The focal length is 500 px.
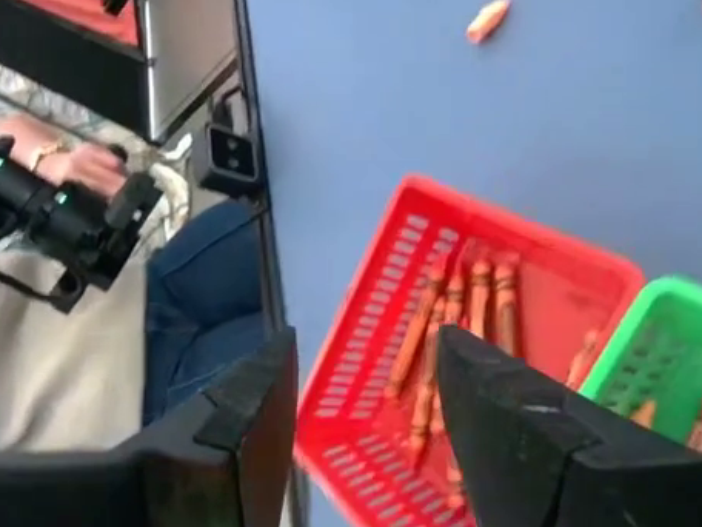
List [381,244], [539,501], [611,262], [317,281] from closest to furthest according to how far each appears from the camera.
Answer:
[539,501] < [611,262] < [381,244] < [317,281]

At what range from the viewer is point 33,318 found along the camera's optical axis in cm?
58.4

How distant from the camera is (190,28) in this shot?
8.077 feet

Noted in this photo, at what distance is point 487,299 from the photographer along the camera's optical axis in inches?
9.98

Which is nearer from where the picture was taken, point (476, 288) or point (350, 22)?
point (476, 288)

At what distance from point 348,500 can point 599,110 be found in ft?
0.717

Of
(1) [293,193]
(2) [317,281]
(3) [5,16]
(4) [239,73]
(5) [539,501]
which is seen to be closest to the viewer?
(5) [539,501]

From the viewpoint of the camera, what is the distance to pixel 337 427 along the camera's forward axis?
27.6cm

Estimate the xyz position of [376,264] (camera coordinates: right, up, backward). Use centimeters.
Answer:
(1.2, 0.0, -24.8)

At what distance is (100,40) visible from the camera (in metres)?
2.526

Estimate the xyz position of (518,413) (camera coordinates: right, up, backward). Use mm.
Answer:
(23, -21, -71)

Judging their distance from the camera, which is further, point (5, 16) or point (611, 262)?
point (5, 16)

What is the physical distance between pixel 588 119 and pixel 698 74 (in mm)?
44

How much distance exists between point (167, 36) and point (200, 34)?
406 millimetres

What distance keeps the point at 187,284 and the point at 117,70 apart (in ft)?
7.694

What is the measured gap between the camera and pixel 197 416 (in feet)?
0.208

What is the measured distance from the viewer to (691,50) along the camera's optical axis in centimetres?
21.8

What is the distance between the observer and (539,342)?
238mm

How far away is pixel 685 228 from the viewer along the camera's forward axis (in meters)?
0.209

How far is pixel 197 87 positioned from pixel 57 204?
215.3 cm

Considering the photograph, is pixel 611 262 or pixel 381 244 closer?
pixel 611 262

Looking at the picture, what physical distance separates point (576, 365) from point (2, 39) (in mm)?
2649

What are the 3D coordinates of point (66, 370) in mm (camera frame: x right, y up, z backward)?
(-336, -127, -572)
